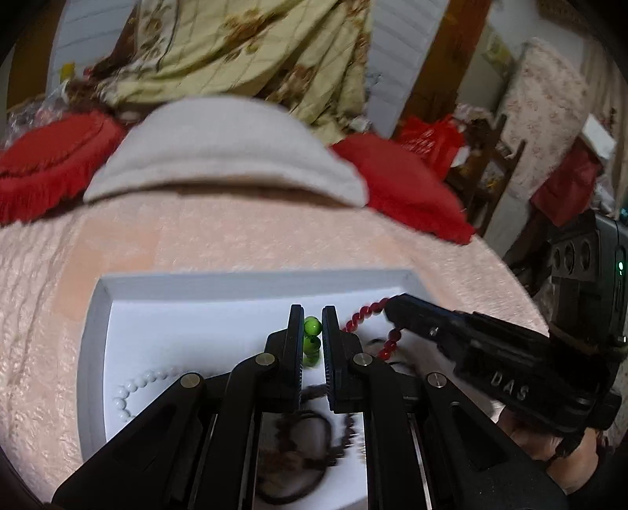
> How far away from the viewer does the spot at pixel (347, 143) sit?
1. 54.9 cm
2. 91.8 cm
1. 54.9 cm
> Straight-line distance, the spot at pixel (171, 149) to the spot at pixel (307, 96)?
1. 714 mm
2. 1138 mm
1. 714 mm
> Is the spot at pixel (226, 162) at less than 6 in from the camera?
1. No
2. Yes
1. No
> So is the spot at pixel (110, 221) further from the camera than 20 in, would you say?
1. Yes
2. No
2. No
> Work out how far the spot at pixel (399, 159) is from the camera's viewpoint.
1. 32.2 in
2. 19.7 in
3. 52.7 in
2. 19.7 in
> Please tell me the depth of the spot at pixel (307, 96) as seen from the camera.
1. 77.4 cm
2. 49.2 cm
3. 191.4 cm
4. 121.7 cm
1. 77.4 cm
